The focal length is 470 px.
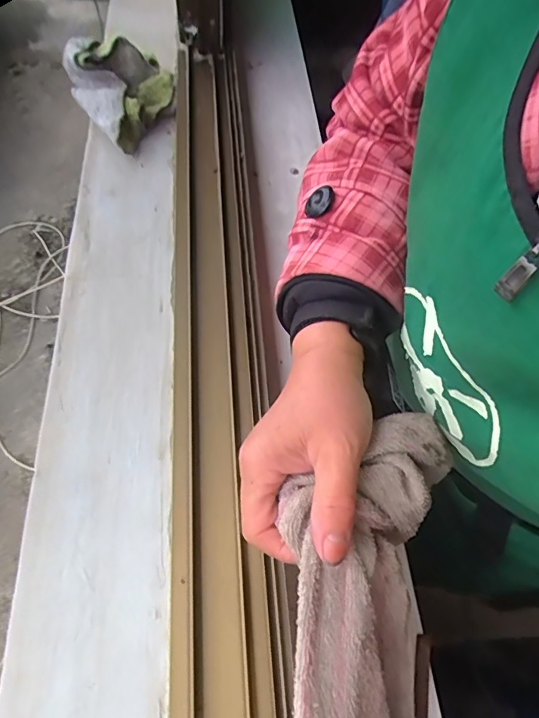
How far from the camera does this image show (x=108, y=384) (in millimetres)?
406

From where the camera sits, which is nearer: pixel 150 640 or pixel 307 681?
pixel 307 681

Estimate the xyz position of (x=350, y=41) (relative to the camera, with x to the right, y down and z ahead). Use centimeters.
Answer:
(19.0, -74.6, 110.7)

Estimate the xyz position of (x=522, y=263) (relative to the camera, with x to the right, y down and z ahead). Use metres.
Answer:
(0.095, -0.036, 0.177)

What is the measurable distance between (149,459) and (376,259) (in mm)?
233

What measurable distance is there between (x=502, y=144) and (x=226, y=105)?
0.46 m

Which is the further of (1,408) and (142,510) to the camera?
(1,408)

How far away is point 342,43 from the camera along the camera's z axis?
3.588 feet

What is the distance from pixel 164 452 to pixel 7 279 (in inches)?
70.27

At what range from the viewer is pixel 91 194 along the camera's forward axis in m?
0.53

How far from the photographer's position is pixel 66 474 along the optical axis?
0.37 metres

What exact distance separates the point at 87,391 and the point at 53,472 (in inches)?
2.79

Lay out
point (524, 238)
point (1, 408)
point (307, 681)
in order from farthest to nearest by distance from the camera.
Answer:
point (1, 408), point (307, 681), point (524, 238)

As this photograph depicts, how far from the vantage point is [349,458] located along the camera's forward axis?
239 millimetres

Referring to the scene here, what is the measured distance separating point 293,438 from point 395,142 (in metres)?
0.21

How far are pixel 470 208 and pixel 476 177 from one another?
0.01 m

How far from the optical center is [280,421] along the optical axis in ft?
0.83

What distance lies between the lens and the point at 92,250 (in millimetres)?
484

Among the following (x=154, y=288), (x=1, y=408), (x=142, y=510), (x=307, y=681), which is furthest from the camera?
(x=1, y=408)

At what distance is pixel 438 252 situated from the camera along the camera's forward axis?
0.24 metres

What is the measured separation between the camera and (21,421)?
57.19 inches

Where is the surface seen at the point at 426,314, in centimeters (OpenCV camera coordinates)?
(8.5, -2.4, 25.7)

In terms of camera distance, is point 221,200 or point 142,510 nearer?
point 142,510
